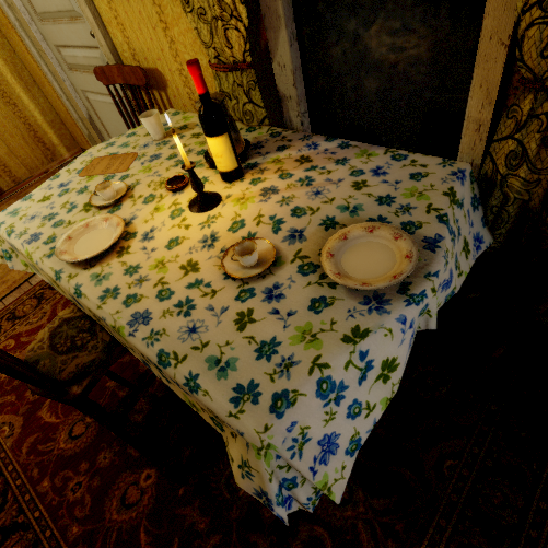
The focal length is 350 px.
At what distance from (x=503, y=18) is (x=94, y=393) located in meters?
2.52

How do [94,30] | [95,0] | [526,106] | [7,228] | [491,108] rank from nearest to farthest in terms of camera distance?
[526,106] → [491,108] → [7,228] → [95,0] → [94,30]

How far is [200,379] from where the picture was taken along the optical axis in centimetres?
96

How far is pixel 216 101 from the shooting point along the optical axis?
1585 mm

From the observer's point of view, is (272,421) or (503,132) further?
(503,132)

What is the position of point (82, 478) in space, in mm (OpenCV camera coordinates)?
(-948, 1026, 1733)

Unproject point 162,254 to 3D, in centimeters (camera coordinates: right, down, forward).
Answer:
(-43, -7, 139)

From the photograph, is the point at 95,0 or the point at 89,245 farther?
the point at 95,0

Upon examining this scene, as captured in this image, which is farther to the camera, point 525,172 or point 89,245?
point 89,245

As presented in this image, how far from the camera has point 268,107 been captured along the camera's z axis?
2071 mm

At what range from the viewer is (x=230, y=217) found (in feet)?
4.78

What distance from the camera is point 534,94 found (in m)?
1.10

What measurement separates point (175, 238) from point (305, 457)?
95 centimetres

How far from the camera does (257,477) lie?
884 mm

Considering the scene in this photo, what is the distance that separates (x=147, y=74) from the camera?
2.46 metres

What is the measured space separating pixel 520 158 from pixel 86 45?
3.29 metres

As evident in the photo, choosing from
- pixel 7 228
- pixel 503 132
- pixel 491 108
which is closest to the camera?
pixel 503 132

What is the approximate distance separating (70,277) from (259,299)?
2.68ft

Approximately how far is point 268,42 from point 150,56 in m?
1.13

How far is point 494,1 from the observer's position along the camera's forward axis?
1.12 meters

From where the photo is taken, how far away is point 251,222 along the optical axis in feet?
4.59

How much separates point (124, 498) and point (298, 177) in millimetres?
1681

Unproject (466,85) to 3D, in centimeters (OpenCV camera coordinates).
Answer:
(76, -73, 138)
